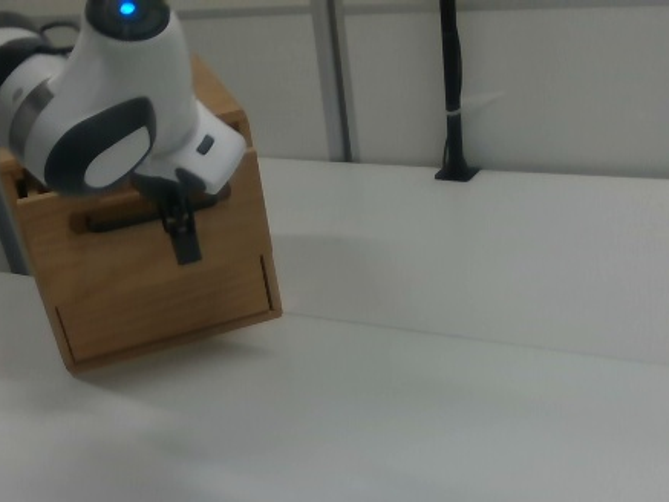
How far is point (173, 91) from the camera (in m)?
0.814
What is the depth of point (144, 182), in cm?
94.2
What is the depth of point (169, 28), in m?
0.772
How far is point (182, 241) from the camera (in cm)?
98.3
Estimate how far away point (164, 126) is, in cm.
85.0
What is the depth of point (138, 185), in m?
0.956
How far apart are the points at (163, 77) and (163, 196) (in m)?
0.182
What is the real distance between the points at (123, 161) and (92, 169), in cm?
3.2
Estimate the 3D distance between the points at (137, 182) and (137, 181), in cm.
0.4
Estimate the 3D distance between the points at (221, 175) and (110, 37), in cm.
17.7
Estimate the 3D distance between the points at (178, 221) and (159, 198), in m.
0.031
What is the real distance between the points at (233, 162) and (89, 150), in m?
0.167
